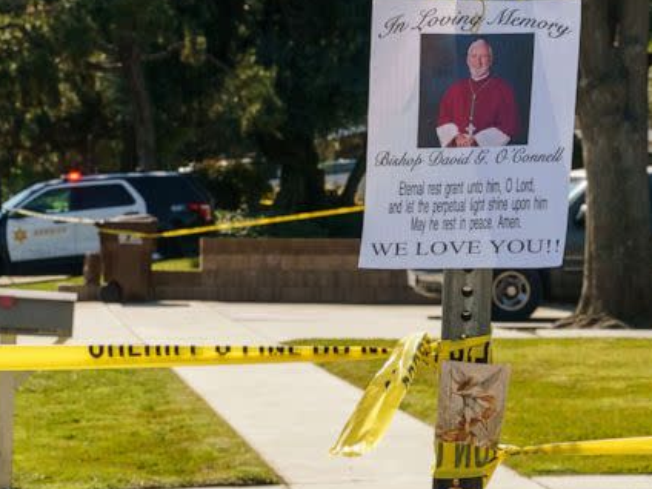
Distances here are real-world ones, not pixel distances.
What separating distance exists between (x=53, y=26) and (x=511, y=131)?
26.6 meters

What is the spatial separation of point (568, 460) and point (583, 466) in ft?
0.73

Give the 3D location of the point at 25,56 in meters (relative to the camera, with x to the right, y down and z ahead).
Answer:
(-5.29, -3.31, 33.05)

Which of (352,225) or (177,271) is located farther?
(352,225)

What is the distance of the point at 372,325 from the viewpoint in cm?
2112

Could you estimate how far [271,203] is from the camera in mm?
35988

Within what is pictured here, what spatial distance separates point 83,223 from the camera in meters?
30.3

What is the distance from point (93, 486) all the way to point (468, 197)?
4901 mm

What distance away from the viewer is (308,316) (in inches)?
889

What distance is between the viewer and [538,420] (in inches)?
517

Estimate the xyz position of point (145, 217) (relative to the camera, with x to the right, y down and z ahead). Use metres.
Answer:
(-2.41, -0.36, 25.05)

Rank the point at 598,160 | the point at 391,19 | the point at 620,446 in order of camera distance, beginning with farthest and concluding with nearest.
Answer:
1. the point at 598,160
2. the point at 620,446
3. the point at 391,19

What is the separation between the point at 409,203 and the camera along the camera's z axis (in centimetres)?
651

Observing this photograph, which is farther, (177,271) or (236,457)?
(177,271)

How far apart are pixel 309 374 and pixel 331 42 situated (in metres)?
16.9

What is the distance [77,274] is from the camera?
102ft

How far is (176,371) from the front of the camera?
16.5 m

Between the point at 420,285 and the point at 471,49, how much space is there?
52.9 ft

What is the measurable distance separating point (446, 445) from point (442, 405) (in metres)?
0.17

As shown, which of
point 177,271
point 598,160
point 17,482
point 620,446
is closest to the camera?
point 620,446

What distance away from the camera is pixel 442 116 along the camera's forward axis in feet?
21.1

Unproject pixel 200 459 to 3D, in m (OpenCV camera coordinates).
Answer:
(-0.77, 1.33, 11.59)

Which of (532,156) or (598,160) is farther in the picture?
(598,160)
